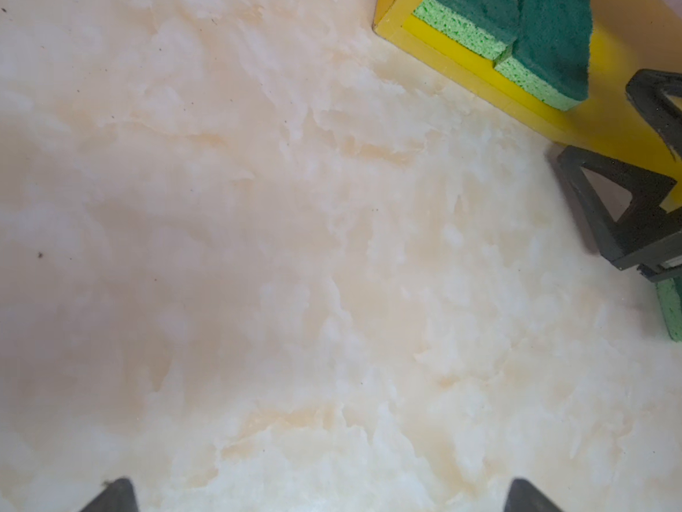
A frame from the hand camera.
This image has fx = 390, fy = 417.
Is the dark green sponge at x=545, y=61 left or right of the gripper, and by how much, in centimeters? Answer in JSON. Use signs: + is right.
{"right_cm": 15.6}
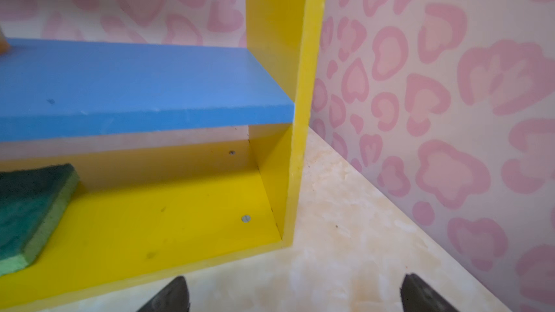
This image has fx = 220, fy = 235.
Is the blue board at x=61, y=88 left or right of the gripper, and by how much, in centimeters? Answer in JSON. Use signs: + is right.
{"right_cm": -13.7}
